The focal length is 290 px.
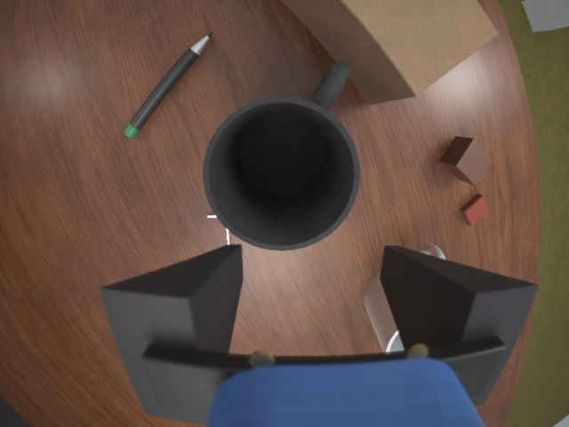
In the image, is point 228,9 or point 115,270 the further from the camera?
point 115,270

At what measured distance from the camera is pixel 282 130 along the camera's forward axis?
0.231 m

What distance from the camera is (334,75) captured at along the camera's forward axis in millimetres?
139

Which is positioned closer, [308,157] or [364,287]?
[308,157]

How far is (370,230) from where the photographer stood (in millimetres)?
262

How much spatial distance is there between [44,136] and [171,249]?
7.44 inches

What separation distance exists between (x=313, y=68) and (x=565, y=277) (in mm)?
2081

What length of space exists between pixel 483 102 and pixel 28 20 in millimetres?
495

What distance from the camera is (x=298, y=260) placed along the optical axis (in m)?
0.270

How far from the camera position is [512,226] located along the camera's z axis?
26.2 cm

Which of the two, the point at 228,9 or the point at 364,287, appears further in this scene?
the point at 364,287

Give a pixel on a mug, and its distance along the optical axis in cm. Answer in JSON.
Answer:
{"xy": [284, 169], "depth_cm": 24.1}

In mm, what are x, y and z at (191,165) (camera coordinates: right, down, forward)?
(-80, -42, 243)

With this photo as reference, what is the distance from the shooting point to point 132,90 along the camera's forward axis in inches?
8.74

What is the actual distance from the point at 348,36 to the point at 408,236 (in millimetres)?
187

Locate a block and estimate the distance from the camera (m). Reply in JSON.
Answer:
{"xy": [466, 160], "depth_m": 0.212}

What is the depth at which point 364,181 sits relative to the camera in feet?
0.814

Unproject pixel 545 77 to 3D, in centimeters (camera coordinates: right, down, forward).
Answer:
(122.9, -63.9, 88.6)

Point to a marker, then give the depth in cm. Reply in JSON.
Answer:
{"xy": [164, 87], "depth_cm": 21.2}

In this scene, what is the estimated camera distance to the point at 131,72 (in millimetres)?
217
